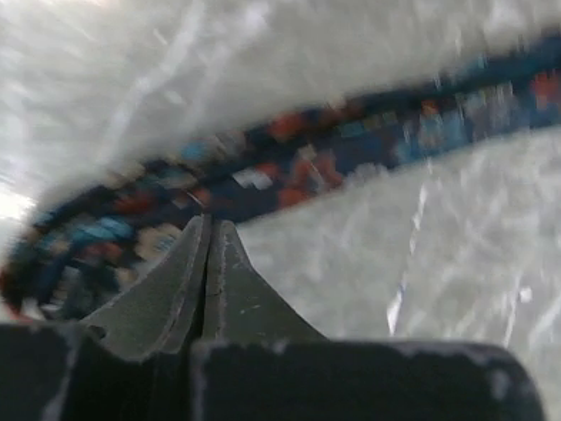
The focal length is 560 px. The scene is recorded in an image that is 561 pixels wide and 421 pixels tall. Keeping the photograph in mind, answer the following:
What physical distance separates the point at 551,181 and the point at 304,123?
163 millimetres

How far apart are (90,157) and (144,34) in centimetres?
6.4

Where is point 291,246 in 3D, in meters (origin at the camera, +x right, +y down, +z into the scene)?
(0.006, 0.019, 0.304)

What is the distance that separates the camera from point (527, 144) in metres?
0.329

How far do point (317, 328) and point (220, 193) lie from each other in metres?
0.104

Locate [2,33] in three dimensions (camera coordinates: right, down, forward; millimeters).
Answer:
(-125, -79, 236)

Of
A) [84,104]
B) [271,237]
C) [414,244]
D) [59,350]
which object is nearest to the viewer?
[59,350]

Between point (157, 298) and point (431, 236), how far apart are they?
10.20 inches

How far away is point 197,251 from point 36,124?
17.4 centimetres

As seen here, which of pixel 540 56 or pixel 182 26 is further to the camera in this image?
pixel 540 56

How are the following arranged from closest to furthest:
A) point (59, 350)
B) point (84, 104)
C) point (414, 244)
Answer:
point (59, 350) → point (84, 104) → point (414, 244)

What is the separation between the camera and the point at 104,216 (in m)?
0.258

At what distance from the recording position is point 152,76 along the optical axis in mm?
259

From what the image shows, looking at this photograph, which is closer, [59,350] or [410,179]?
[59,350]

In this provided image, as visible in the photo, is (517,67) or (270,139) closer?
(270,139)

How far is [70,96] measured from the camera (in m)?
0.251

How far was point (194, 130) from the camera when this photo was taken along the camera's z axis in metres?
0.271

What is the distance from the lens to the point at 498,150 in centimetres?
32.5

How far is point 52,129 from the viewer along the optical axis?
253 mm

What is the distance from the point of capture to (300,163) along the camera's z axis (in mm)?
275

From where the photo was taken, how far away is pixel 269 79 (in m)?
0.276

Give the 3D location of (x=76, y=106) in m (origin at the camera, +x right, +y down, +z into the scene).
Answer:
(-0.096, -0.049, 0.253)

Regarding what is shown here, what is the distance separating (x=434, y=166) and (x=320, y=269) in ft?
0.279
